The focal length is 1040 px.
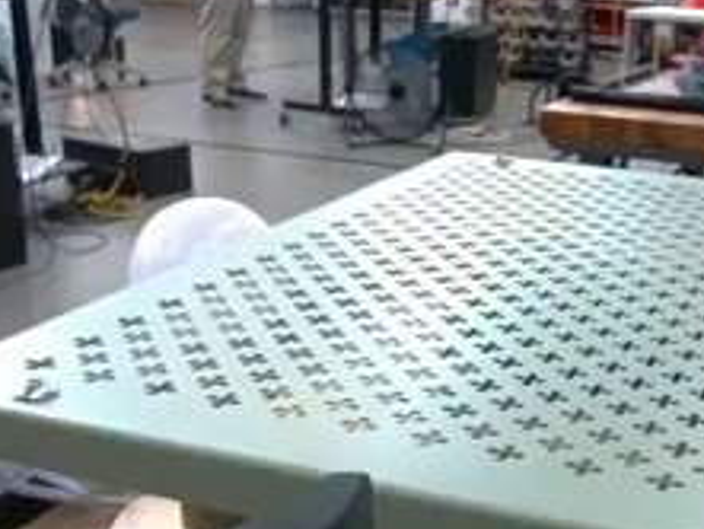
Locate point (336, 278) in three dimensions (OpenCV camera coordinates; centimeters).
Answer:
(-0.3, 0.5, 31.5)

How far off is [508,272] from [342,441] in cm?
12.0

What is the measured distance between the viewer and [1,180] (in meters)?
3.578

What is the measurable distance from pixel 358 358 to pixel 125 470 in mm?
63

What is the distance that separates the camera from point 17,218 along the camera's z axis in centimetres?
362.9

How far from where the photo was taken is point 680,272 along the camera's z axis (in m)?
0.316

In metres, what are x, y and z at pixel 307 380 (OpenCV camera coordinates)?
(-0.009, 0.027, 0.246)

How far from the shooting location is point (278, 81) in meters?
5.213

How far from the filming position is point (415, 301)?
0.974 feet

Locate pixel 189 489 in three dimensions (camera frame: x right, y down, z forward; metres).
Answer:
(-0.032, 0.046, 0.217)

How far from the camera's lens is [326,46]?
4940 mm

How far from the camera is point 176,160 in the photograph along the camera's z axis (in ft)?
13.573

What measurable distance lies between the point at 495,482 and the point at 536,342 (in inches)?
2.93

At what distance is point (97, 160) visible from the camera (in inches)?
162.42

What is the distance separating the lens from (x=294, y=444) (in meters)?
0.216

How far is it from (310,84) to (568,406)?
16.498 feet
